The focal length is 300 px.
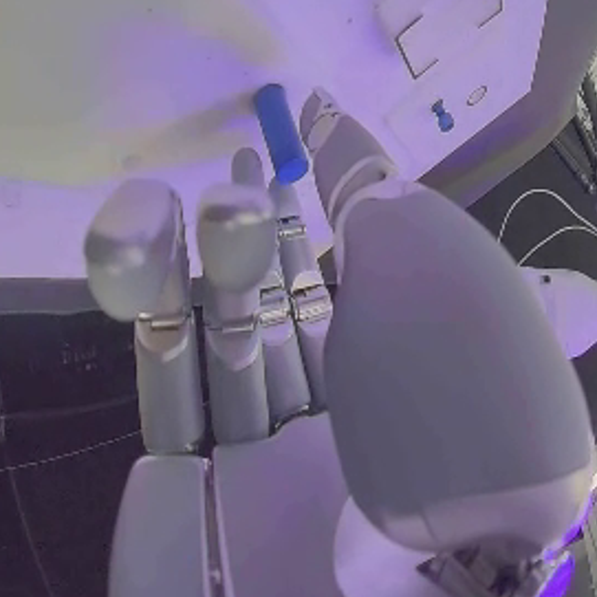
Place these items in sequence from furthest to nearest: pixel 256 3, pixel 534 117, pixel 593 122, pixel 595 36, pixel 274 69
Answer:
pixel 593 122
pixel 534 117
pixel 595 36
pixel 274 69
pixel 256 3

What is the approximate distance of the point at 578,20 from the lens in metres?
0.151

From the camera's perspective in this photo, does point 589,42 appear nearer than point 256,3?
No

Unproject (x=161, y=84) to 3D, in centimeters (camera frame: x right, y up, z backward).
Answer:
(-6.7, 7.5, -11.8)

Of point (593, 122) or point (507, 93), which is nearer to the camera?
point (507, 93)

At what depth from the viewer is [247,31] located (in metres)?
0.112

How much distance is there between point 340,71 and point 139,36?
0.361 ft

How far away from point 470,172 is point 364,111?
332 millimetres

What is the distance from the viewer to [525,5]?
0.128 metres

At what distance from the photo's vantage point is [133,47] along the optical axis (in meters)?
0.097

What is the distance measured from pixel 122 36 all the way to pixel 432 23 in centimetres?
14.8

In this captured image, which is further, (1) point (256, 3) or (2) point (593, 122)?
(2) point (593, 122)

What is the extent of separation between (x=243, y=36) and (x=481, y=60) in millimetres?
191

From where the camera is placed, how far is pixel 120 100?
11.5 centimetres

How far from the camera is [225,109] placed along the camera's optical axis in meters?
0.146

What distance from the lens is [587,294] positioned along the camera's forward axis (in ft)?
0.946

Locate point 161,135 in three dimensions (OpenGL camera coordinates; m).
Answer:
(-0.076, 0.065, -0.143)

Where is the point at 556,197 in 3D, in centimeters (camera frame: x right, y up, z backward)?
(63.1, 18.1, -52.7)

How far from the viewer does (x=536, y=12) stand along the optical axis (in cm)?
13.5

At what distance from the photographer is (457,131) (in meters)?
0.263

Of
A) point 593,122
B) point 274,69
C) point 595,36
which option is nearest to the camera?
point 274,69

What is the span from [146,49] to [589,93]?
32.93 inches

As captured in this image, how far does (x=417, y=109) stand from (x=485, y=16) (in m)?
0.092
